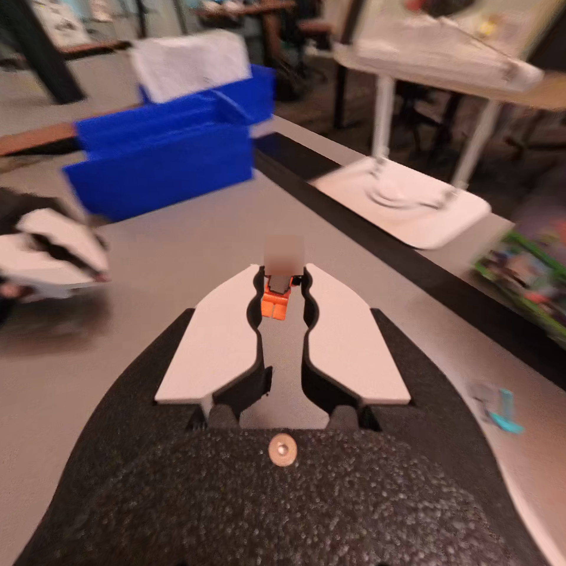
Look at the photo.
- Say the depth of the point at column 12, row 137. Reply in plain English.
- 552 millimetres.
- Distance from camera: which is greater, the point at column 156, row 109 or the point at column 457, row 42? Reply in plain English.
- The farther one is the point at column 156, row 109.
- Depth reading at the point at column 445, row 161? Reply in plain English.
- 1783 millimetres or so.
- Which is further off, the point at column 355, row 297 or the point at column 499, row 66? Reply in plain English.
- The point at column 499, row 66 is deeper.
- how far away is the point at column 42, row 382 from the camera in this shot
Reply in plain English.
- Around 238 millimetres.
- Distance, the point at column 457, row 42 to the point at column 355, row 297? Reply in plain English.
- Approximately 299 millimetres.
